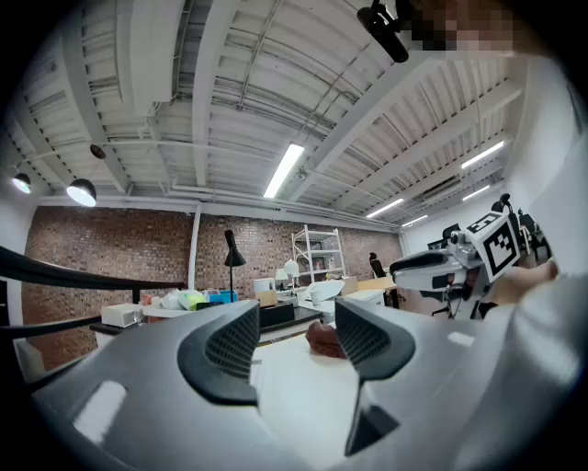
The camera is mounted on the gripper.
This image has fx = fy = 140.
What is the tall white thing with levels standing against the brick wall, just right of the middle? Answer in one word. Shelf
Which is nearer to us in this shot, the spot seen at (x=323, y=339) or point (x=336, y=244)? the spot seen at (x=323, y=339)
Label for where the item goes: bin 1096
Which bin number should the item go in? Bin 1096
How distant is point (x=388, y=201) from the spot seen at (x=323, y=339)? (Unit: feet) 16.0ft
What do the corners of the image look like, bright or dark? Dark
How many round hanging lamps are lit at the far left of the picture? Two
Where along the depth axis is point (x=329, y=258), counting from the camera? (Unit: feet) 11.6ft
